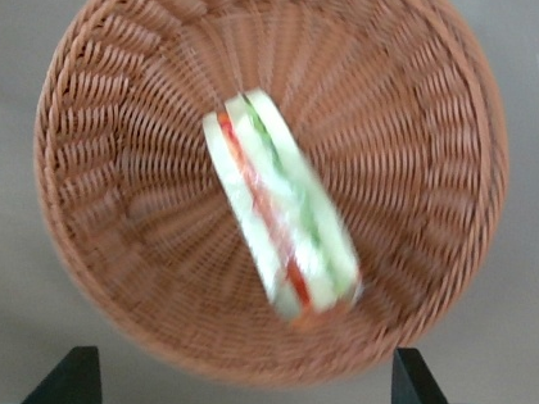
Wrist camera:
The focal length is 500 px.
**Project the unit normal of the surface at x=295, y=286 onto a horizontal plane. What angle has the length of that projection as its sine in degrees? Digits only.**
25

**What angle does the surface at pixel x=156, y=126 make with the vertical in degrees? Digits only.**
86

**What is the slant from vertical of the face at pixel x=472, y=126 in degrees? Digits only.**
24

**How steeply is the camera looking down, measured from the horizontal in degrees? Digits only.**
75

